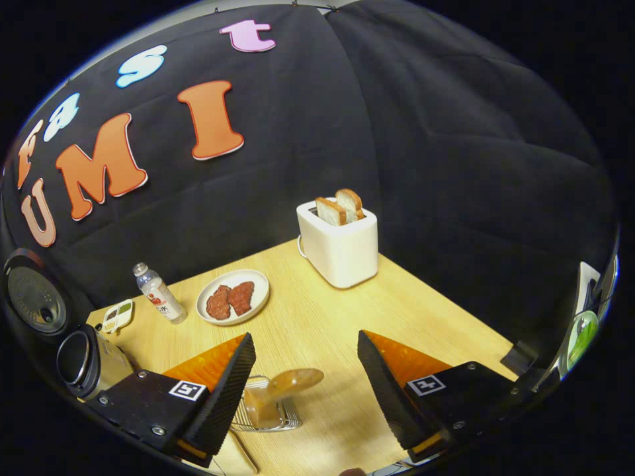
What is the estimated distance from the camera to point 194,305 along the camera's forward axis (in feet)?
1.603

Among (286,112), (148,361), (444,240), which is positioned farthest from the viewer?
(444,240)

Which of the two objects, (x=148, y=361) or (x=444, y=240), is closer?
(x=148, y=361)

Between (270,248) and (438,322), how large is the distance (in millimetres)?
565

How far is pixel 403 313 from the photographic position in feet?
1.154

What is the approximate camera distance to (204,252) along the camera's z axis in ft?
2.124

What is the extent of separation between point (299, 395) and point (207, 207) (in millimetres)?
619

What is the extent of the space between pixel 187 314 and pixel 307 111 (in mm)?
796

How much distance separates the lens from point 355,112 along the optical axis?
648 mm

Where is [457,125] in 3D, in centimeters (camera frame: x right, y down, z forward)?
(42.9, -38.1, 43.9)

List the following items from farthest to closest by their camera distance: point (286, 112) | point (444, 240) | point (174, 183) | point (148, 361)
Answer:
point (444, 240), point (286, 112), point (174, 183), point (148, 361)

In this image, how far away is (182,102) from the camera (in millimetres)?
407

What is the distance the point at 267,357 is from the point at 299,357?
6.2cm

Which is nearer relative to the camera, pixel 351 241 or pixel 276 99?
pixel 351 241

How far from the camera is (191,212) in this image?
0.577 metres

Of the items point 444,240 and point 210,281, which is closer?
point 210,281

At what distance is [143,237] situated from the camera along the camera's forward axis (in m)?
0.521

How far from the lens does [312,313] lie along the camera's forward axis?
40.6cm

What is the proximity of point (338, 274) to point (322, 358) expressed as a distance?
0.639ft

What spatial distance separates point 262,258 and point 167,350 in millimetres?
431

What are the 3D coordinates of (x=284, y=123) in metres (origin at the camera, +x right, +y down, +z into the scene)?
(-0.099, -0.420, 0.580)

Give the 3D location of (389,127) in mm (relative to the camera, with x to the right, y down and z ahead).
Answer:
(269, -448, 633)

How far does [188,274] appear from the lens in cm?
64.6
